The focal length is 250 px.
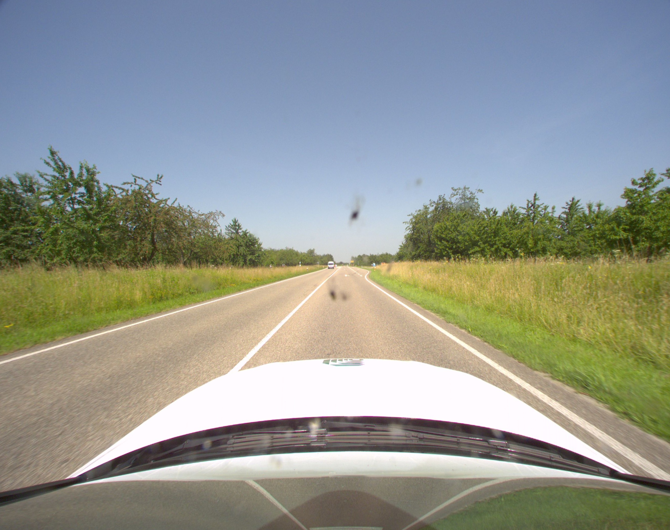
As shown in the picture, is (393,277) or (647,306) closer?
(647,306)

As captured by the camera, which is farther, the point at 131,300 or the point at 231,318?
the point at 131,300

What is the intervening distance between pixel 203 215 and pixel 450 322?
35039 mm

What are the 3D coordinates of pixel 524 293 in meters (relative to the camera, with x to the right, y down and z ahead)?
(5.42, 0.88, 7.36)

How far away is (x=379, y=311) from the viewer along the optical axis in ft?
26.4

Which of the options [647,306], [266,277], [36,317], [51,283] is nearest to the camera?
[647,306]

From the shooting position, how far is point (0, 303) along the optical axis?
659cm

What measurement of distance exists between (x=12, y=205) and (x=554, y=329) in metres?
36.9

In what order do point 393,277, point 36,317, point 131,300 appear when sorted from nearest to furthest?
point 36,317, point 131,300, point 393,277

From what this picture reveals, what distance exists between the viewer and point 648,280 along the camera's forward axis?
5.72 meters

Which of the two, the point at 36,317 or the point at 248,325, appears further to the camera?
the point at 36,317

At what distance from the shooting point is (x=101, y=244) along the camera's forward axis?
16754 mm

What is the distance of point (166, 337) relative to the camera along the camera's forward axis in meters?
5.41

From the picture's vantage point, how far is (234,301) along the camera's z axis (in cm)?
1075

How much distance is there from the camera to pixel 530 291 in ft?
24.7

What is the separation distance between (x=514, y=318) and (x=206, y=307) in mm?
9939

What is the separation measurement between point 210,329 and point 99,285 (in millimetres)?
6627

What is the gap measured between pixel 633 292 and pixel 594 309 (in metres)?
1.27

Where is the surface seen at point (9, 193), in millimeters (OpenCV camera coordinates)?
(-28617, -6007, 21726)

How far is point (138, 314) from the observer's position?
756cm

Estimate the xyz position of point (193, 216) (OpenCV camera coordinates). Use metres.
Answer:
(-19.54, -6.24, 33.50)

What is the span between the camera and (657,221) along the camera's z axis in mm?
13617

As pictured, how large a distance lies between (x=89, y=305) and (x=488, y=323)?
40.8 ft
